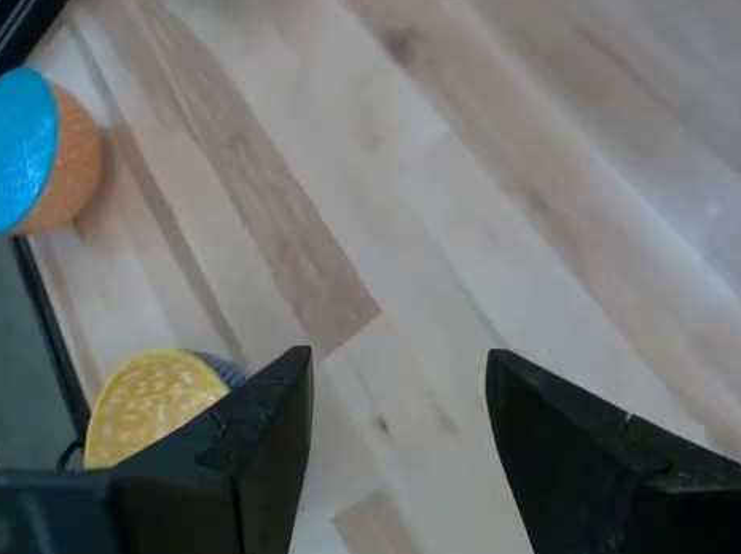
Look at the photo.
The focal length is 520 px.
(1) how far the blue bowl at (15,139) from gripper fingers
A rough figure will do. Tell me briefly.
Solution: The distance from the fingertips to the blue bowl at (15,139) is 409 mm.
